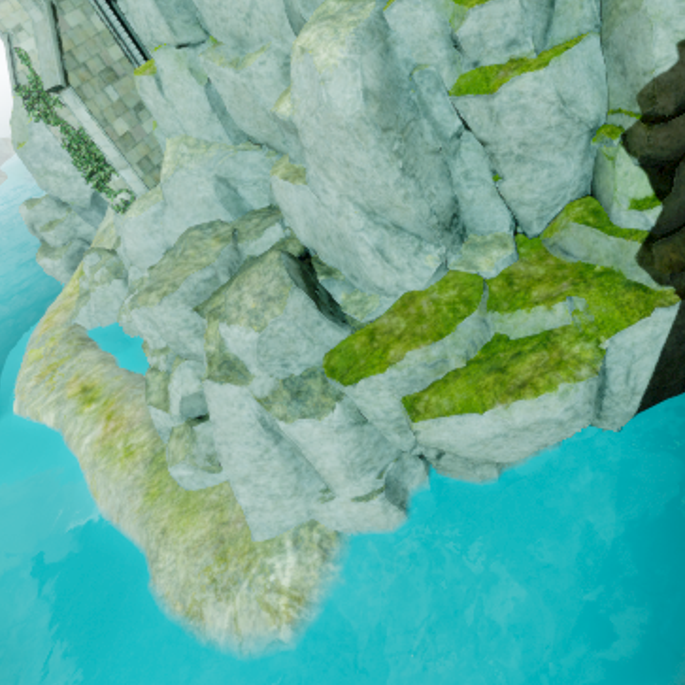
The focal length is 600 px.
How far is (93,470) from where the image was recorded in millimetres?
18432

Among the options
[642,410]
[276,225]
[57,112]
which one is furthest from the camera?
[57,112]

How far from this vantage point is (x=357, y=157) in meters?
10.3

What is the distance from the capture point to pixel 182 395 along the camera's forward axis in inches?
602

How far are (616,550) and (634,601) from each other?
0.88 meters

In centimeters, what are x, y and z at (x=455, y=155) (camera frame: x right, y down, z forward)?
(222, -367, 1129)

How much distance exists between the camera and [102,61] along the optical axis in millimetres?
16295

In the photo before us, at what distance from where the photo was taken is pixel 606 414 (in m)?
11.1

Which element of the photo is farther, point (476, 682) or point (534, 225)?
point (534, 225)

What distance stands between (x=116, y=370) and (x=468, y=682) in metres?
16.0

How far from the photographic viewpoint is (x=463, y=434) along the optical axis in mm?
10818

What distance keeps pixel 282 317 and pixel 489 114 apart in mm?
5259

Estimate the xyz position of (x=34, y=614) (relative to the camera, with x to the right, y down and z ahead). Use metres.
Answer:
(-7.94, 6.92, 17.24)

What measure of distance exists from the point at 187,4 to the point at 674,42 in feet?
37.1

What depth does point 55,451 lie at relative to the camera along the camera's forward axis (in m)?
21.8

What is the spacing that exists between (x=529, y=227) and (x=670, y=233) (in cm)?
283

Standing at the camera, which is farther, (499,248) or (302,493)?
(302,493)

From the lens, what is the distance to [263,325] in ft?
37.3

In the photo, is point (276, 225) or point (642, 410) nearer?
point (642, 410)

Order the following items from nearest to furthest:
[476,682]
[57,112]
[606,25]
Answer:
[606,25], [476,682], [57,112]

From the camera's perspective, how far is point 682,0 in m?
8.30

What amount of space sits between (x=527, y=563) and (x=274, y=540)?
5.10 metres

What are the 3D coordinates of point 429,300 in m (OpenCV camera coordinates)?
(1.68, -0.84, 11.44)
